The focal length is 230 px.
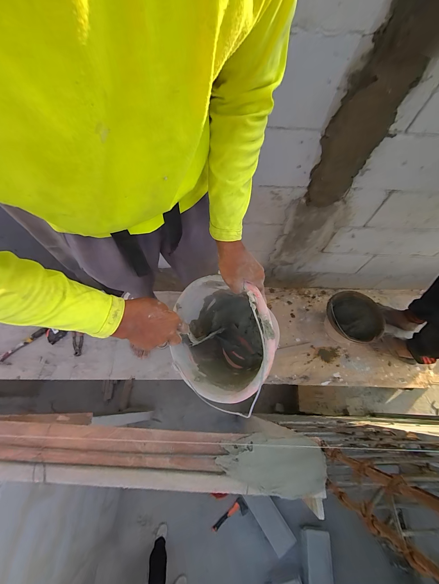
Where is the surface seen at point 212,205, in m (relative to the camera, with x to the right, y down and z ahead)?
(-0.012, -0.142, 0.378)

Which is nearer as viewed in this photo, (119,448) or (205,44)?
(205,44)

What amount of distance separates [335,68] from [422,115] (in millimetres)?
317

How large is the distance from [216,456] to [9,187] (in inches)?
22.35

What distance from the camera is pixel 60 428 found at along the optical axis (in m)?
0.523

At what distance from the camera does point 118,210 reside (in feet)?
0.869

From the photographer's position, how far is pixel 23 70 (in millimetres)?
122

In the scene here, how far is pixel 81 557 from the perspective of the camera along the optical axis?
1.564 meters

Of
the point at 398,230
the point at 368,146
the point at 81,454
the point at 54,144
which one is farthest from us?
the point at 398,230

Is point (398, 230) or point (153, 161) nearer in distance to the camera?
point (153, 161)

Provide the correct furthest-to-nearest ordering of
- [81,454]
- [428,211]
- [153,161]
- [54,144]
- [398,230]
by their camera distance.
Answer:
[398,230] > [428,211] > [81,454] > [153,161] > [54,144]

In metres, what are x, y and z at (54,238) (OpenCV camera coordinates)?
(-0.797, -0.260, 1.116)

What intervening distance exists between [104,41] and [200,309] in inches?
18.23

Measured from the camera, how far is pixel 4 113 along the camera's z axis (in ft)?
0.438

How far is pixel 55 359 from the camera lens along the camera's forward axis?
1031 millimetres

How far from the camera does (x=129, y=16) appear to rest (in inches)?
5.20

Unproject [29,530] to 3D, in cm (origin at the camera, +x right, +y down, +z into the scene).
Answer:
(-95.0, 118.9, 115.0)

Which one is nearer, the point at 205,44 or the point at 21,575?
the point at 205,44

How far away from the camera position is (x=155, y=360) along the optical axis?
1067 millimetres

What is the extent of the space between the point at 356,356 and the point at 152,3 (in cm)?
124.7

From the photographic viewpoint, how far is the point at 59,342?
1064mm

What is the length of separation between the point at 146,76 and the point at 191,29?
0.041 meters

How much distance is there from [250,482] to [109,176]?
23.66 inches
